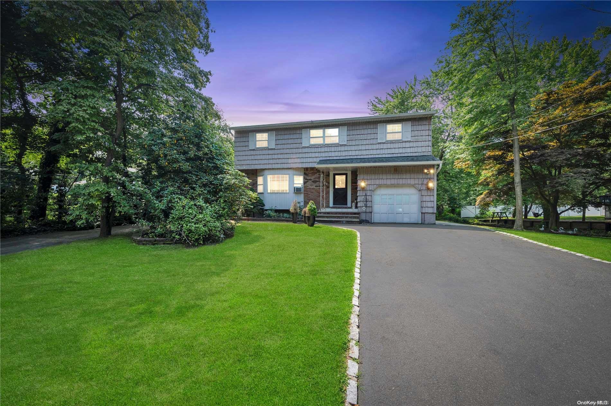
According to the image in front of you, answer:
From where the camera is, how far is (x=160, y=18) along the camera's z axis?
8.43 meters

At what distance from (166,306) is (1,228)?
401 inches

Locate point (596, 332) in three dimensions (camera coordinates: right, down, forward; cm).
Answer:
(362, 161, 294)

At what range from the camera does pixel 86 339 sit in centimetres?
270

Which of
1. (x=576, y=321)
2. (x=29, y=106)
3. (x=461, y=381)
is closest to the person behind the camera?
(x=461, y=381)

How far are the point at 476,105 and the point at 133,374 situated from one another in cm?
1638

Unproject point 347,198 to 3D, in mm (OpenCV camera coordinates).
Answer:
(2676, -269, 15172)

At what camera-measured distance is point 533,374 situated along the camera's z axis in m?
2.25

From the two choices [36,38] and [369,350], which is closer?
[369,350]

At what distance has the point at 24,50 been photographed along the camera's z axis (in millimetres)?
8242

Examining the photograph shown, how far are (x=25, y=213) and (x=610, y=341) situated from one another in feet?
51.5

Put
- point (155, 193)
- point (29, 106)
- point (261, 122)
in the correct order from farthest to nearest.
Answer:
point (261, 122) → point (29, 106) → point (155, 193)

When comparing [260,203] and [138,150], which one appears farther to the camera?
[260,203]

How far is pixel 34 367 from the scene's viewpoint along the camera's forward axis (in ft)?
7.36

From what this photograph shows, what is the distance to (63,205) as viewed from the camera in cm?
991

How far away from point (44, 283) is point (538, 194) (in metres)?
21.7

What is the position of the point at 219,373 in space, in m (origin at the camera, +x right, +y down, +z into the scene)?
(-0.79, 1.55, 2.15)

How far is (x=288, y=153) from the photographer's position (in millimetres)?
15875

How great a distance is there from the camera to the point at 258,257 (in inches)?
239

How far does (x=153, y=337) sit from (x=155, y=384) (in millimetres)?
820

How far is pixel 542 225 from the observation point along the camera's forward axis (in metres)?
14.4

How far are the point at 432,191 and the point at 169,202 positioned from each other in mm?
12823

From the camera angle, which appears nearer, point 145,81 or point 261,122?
point 145,81
